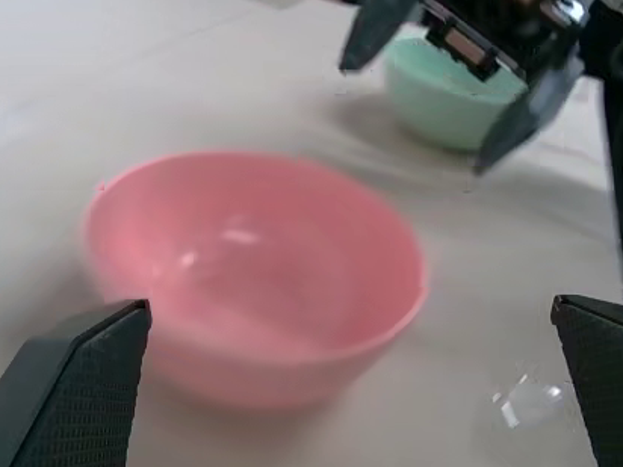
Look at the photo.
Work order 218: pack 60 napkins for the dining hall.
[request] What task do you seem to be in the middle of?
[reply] I seem to be handling or arranging bowls on a table.
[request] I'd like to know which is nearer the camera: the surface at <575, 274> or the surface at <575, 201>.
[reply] Closer: the surface at <575, 274>
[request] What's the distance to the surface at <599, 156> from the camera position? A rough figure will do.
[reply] 52 centimeters or so.
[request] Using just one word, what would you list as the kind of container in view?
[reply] Bowls
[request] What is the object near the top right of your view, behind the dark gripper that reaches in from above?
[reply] A light green bowl
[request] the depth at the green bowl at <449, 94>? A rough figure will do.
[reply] The green bowl at <449, 94> sits about 42 centimeters away.
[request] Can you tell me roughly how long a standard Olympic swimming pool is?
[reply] About 50 metres
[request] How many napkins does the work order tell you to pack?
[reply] The work order says to pack 60 napkins.
